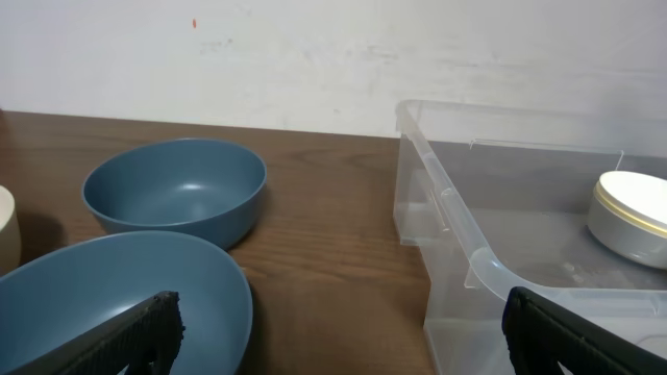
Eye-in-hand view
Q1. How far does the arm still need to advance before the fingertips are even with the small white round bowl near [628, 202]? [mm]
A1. approx. 236 millimetres

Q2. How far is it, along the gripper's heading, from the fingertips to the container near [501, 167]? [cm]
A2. approx. 30.3 centimetres

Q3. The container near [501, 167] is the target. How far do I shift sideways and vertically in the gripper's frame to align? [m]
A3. 0.199 metres to the right and 0.082 metres down

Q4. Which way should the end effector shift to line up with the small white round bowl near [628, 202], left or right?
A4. right

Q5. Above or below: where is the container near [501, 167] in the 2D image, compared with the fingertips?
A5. above

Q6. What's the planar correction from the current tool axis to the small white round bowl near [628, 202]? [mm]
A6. 305 millimetres to the right and 94 millimetres down

